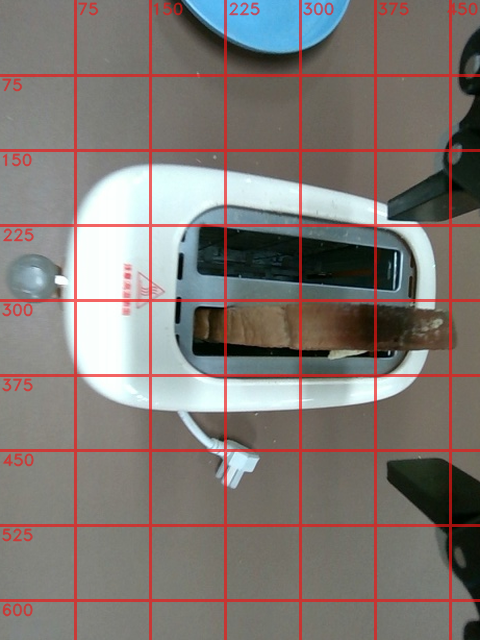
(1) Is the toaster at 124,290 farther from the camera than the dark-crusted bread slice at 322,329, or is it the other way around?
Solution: The toaster
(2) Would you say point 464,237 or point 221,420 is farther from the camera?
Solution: Point 464,237
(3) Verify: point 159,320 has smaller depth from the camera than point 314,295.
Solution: Yes
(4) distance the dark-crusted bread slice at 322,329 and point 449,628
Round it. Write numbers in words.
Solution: Fifty-six centimetres
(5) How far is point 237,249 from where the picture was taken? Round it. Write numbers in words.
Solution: Twenty-three centimetres
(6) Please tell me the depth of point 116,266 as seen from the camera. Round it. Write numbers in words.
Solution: Nineteen centimetres
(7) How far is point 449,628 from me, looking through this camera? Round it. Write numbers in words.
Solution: Fifty centimetres
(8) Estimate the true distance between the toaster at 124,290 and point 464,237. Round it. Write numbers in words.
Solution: Forty-four centimetres
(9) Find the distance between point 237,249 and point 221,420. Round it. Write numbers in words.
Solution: Twenty centimetres
